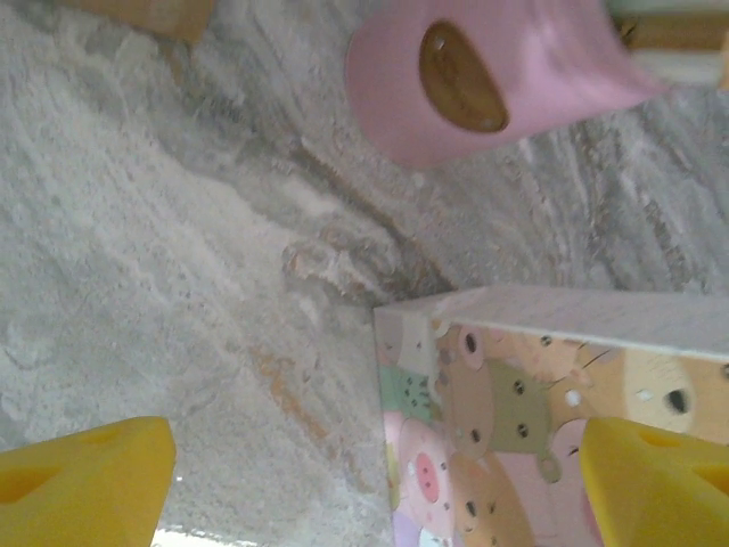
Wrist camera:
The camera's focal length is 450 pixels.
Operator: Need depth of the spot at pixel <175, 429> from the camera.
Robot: 22.3 cm
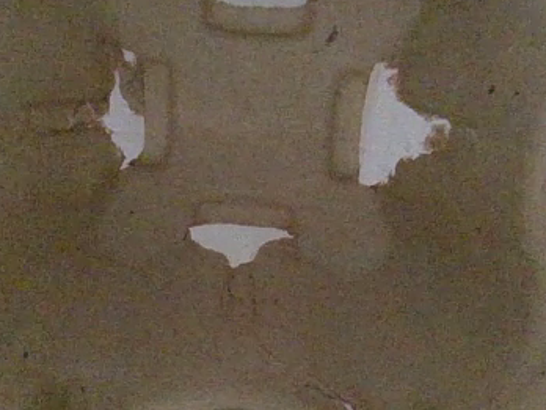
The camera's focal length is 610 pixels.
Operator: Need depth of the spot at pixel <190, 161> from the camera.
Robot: 10.0 cm
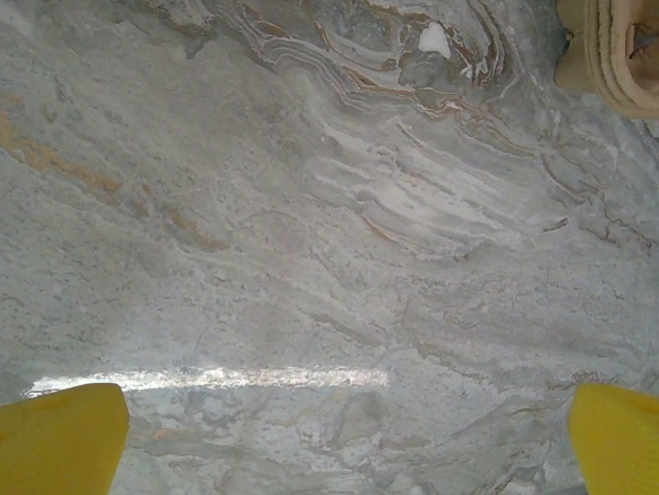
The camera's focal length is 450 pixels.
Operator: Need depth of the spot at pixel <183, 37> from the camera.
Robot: 20.0 cm
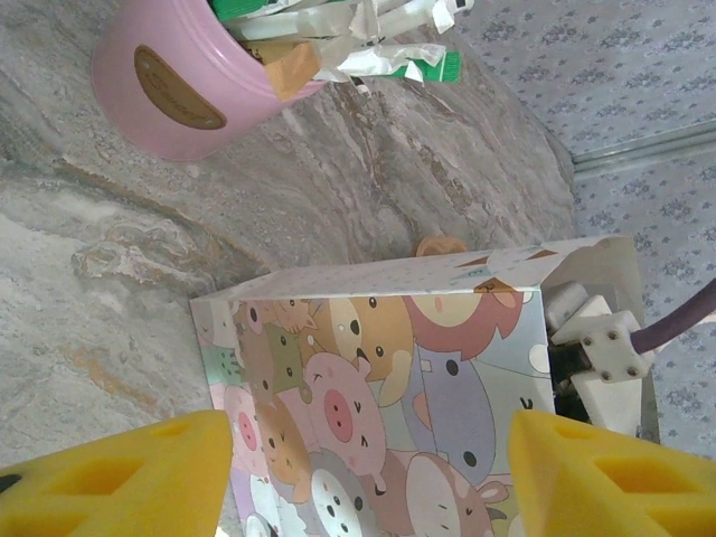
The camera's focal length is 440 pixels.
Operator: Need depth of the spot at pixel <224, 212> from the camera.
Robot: 35.6 cm
